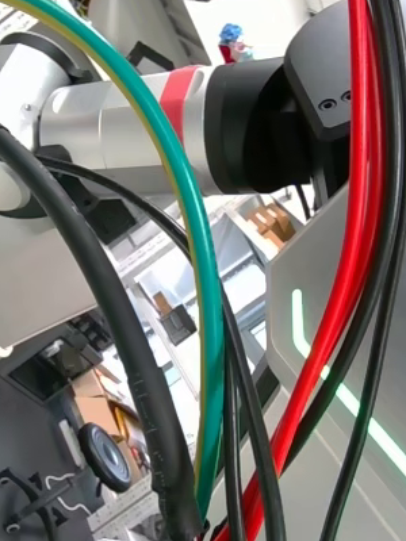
Does the surface at (195, 30) appear closer to the camera than the surface at (397, 415) in this picture? Return a boolean.
false
Which one is closer to the lens, the surface at (3, 491) or the surface at (330, 256), in this image?
the surface at (330, 256)
Could you check if the surface at (39, 281) is closer to the camera than 340 cm? Return a boolean.
true
Camera-to-surface at (11, 330) range? Roughly is fine.
about 135 cm
